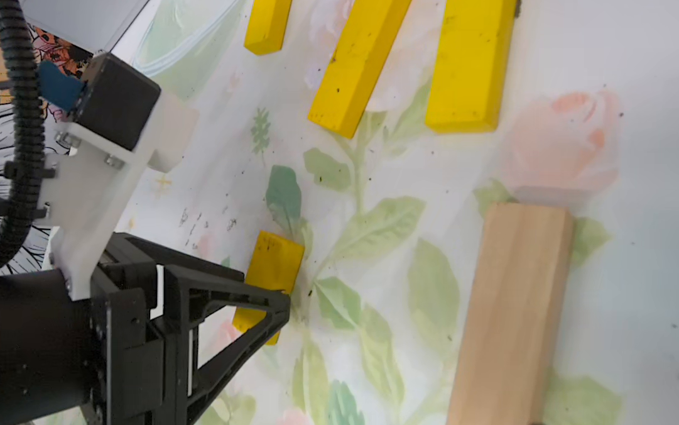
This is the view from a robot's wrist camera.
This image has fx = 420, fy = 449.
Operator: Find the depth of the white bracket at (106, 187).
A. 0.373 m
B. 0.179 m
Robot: B.
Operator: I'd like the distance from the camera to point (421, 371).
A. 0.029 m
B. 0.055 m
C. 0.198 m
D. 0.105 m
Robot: C.
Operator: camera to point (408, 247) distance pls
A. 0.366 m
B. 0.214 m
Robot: B.
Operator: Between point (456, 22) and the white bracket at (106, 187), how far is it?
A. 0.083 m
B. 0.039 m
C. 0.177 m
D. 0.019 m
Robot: C.
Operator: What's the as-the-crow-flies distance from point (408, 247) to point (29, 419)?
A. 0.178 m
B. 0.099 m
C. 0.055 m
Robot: A.
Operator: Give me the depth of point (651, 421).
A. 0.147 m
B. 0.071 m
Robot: A.
